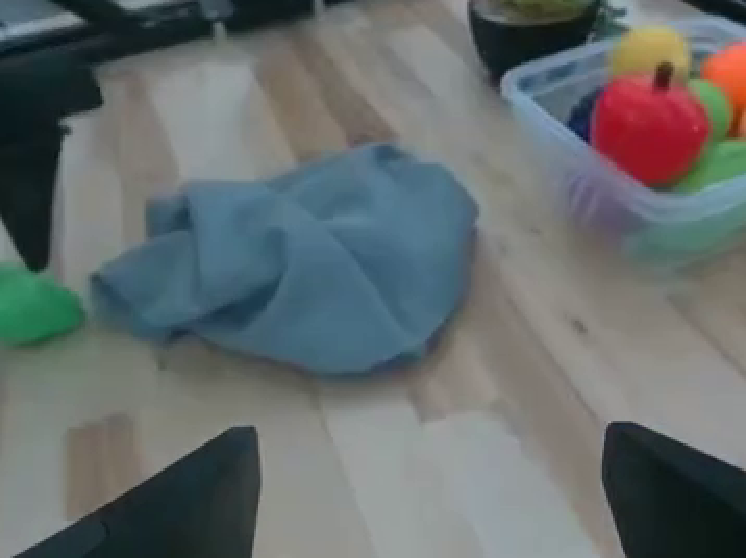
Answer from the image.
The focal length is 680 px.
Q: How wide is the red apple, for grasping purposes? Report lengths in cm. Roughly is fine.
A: ~6 cm
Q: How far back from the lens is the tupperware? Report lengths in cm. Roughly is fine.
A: ~34 cm
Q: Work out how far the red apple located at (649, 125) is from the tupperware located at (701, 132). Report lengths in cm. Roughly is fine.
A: ~3 cm
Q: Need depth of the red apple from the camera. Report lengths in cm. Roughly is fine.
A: ~33 cm
